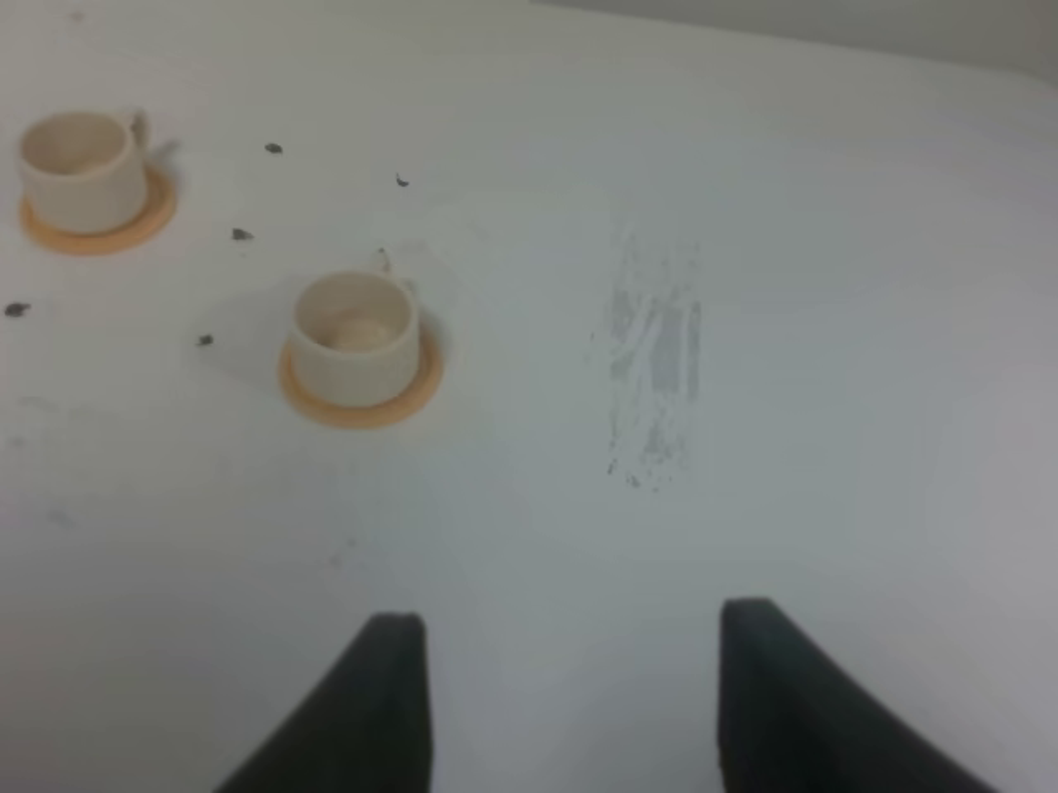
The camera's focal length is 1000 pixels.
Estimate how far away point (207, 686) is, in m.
0.369
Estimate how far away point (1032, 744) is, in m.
0.382
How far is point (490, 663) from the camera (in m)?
0.383
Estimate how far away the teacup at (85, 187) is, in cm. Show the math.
True size ≈ 6.2 cm
Edge pixels: (82, 113), (87, 234)
Size in pixels = sqrt((87 - 82)^2 + (234 - 113)^2) = 121 px
Distance = focal length * true size / size in pixels = 1000 * 6.2 / 121 = 51.2 cm
